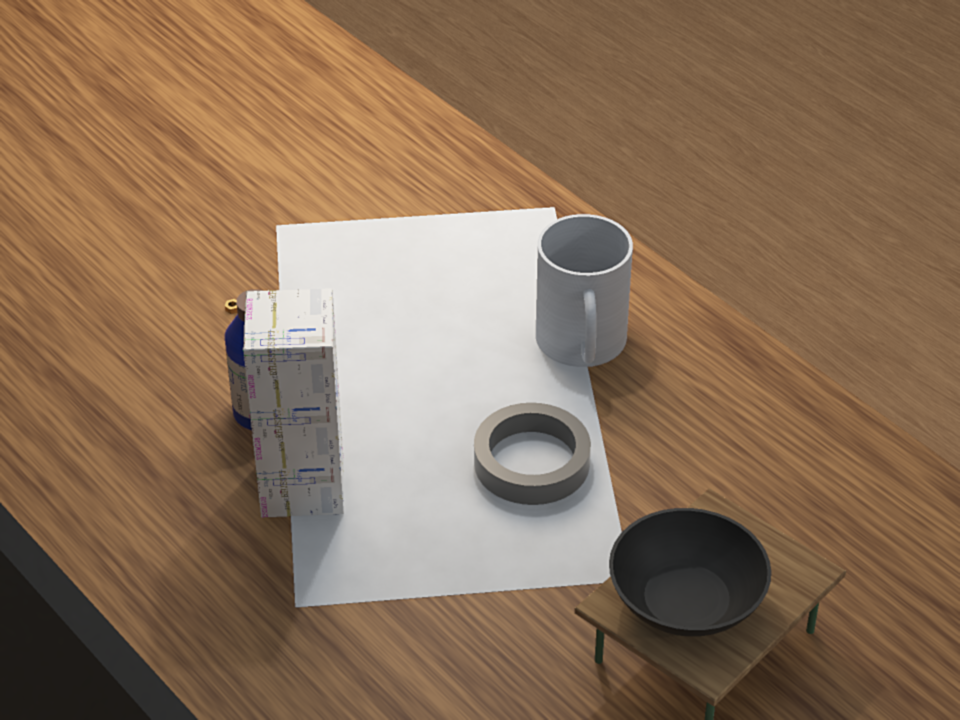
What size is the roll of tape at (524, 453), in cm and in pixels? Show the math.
True size ≈ 10.0 cm
Edge pixels: (474, 453), (589, 453)
Size in the image = 589 − 474 = 115 px
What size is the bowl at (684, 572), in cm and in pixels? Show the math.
True size ≈ 12.3 cm
Edge pixels: (610, 572), (771, 572)
Size in the image = 771 − 610 = 161 px
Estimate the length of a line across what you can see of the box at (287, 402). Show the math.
True size ≈ 7.3 cm
Edge pixels: (249, 405), (339, 399)
Size in the image = √((339 − 249)² + (405 − 399)²) = 90 px
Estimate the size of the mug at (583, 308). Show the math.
True size ≈ 13.9 cm
Edge pixels: (582, 366), (585, 214)
Size in the image = √((585 − 582)² + (366 − 214)²) = 152 px
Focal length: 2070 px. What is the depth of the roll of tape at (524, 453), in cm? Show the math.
Distance from the camera = focal length × true size ÷ size in the image = 2070 × 10.0 ÷ 115 = 180.0 cm
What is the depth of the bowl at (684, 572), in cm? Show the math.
Distance from the camera = focal length × true size ÷ size in the image = 2070 × 12.3 ÷ 161 = 158.1 cm
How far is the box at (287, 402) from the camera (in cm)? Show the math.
Distance from the camera = focal length × true size ÷ size in the image = 2070 × 7.3 ÷ 90 = 167.9 cm
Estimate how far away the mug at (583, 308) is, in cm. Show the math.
Distance from the camera = focal length × true size ÷ size in the image = 2070 × 13.9 ÷ 152 = 189.3 cm
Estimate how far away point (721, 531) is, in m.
1.630
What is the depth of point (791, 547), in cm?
165.5
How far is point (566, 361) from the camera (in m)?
1.910
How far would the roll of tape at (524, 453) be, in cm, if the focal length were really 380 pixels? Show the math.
Distance from the camera = focal length × true size ÷ size in the image = 380 × 10.0 ÷ 115 = 33.0 cm
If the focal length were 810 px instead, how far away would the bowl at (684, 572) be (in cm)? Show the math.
Distance from the camera = focal length × true size ÷ size in the image = 810 × 12.3 ÷ 161 = 61.9 cm
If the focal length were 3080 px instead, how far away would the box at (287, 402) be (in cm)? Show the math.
Distance from the camera = focal length × true size ÷ size in the image = 3080 × 7.3 ÷ 90 = 249.8 cm
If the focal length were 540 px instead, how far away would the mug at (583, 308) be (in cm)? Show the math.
Distance from the camera = focal length × true size ÷ size in the image = 540 × 13.9 ÷ 152 = 49.4 cm
